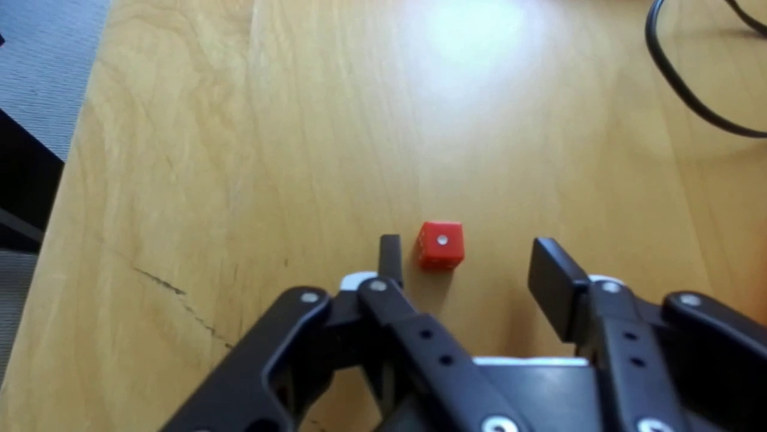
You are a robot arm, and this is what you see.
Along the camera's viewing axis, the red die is 6.5 inches out.
